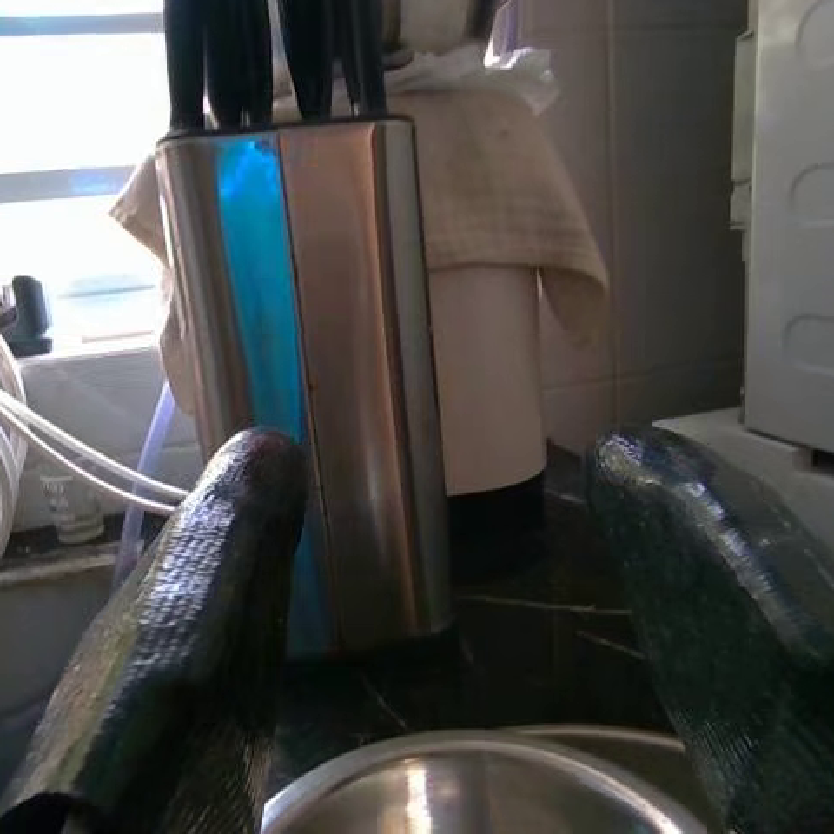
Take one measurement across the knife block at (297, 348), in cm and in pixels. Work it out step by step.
True size ≈ 22.9 cm
Edge pixels: (276, 126), (327, 654)
Size in pixels = √((327 - 276)² + (654 - 126)²) = 530 px
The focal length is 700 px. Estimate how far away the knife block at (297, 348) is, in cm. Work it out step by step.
Distance = focal length · true size / size in pixels = 700 · 22.9 / 530 = 30.2 cm
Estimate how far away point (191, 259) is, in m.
0.289
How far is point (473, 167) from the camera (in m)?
0.399
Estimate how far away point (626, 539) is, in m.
0.087
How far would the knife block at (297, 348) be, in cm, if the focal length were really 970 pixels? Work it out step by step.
Distance = focal length · true size / size in pixels = 970 · 22.9 / 530 = 41.9 cm
